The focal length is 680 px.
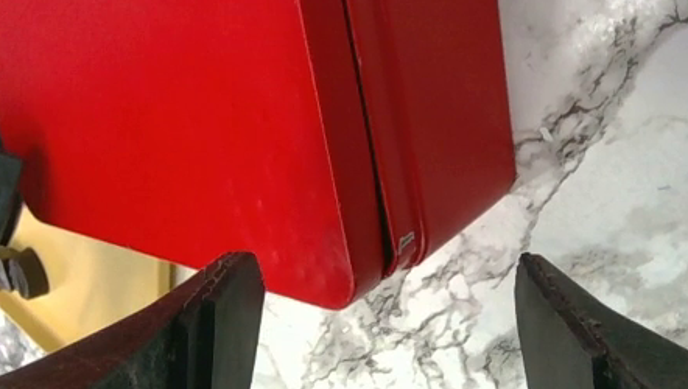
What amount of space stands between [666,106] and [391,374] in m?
0.171

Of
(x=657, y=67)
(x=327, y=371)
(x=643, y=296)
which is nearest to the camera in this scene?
(x=657, y=67)

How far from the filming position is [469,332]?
0.258 metres

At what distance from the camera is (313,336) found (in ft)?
1.062

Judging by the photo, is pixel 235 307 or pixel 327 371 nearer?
pixel 235 307

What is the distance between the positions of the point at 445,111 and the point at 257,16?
2.21 inches

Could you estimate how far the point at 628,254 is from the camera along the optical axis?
0.203 metres

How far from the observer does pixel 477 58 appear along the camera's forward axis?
19.3cm

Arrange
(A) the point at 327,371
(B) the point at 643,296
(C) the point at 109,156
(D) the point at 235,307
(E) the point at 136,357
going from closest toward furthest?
(E) the point at 136,357 → (D) the point at 235,307 → (B) the point at 643,296 → (C) the point at 109,156 → (A) the point at 327,371

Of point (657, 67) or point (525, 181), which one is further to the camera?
point (525, 181)

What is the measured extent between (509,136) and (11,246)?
421 millimetres

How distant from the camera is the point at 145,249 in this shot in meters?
0.243

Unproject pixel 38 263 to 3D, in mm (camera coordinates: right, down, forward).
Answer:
(-209, 47, 488)

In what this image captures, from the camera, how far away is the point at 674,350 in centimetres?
8.8

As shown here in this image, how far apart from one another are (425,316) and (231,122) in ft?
0.416

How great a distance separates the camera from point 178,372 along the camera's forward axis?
0.099m

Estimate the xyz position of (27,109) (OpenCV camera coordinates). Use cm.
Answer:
(-12.0, -3.2, 26.8)

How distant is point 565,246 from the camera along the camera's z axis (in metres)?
0.217

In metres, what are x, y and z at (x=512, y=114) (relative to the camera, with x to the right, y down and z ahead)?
(0.054, -0.026, 0.212)

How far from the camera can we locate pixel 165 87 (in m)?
0.200

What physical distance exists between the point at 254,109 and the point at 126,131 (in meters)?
0.067

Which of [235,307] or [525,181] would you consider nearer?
[235,307]

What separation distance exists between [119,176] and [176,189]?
3.3 centimetres
